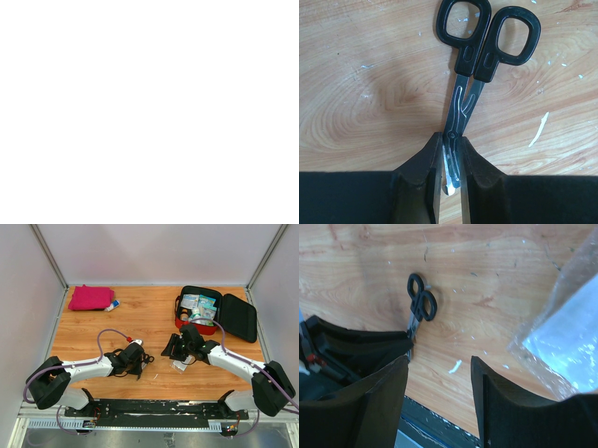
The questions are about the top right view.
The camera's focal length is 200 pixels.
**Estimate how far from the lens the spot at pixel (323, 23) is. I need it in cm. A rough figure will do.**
About 11 cm.

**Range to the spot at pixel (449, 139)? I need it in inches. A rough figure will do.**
The camera is 6 in from the spot at pixel (449, 139).

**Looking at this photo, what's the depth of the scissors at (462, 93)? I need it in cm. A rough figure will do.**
It's about 14 cm away.

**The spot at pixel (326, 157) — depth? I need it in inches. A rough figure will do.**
The depth is 5 in.

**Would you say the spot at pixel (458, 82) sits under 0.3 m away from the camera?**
Yes

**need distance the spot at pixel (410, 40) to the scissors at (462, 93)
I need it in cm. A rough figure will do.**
It comes to 5 cm.

